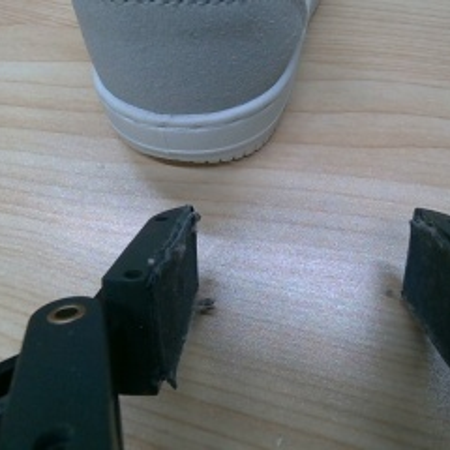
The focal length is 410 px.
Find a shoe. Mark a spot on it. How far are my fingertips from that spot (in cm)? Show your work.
Where the fingertips would meet: pixel (301, 248), depth: about 11.2 cm
Shoe: pixel (194, 59), depth: about 9.5 cm
Ahead = object depth - fingertip depth = 9.5 - 11.2 = -1.7 cm
Right of the fingertips: about -2.6 cm
Down from the fingertips: about -4.5 cm
Total distance = sqrt(ahead^2 + right^2 + down^2) = sqrt((-1.7)^2 + (-2.6)^2 + (-4.5)^2) = 5.5 cm
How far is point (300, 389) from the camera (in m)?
0.095
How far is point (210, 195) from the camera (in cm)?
12.1
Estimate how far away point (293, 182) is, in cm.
12.4
